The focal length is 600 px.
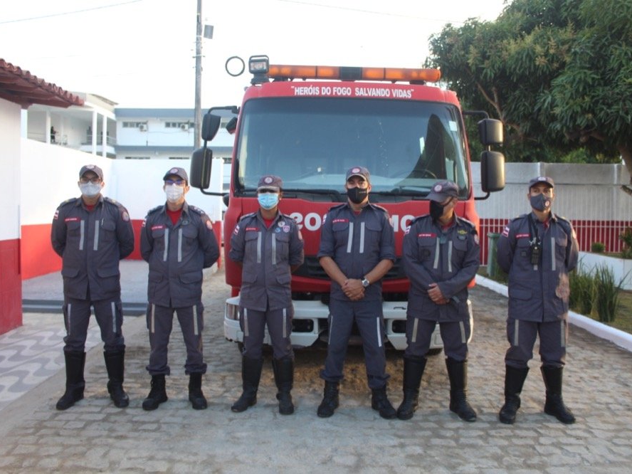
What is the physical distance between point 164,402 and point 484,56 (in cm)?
1067

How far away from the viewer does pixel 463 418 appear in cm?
458

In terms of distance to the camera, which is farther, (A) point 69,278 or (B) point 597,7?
(B) point 597,7

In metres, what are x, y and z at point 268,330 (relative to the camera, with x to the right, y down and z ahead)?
(-0.38, 0.75, 4.78)

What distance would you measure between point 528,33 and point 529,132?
7.02 ft

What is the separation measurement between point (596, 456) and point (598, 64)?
26.9 ft

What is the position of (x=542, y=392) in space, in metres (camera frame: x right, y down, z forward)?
(2.02, 1.39, 5.28)

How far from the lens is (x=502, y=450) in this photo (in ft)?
13.2

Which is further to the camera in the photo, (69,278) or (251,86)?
(251,86)

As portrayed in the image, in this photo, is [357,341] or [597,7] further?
[597,7]

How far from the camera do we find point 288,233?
4678 millimetres

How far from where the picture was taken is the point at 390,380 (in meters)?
5.63

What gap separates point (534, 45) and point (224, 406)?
388 inches

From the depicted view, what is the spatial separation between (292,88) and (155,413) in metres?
3.04

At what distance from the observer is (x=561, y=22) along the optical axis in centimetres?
1270

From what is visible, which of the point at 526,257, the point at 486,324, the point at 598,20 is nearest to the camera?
the point at 526,257

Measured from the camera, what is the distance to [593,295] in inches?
318

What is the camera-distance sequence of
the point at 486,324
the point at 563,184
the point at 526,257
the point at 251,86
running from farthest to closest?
1. the point at 563,184
2. the point at 486,324
3. the point at 251,86
4. the point at 526,257

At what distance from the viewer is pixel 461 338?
461 centimetres

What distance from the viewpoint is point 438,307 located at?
180 inches

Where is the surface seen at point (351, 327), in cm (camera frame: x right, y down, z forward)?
(29, 73, 476)

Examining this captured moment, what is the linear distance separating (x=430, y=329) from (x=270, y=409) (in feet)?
4.72

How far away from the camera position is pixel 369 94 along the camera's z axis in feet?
17.9
